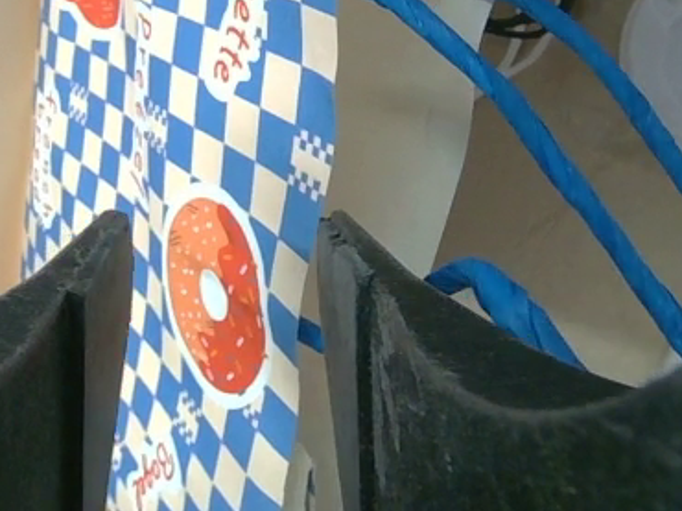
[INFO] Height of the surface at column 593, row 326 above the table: 0.0 cm
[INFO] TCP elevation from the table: 24.4 cm
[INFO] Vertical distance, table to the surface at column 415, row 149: 20.2 cm
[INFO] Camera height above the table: 36.1 cm
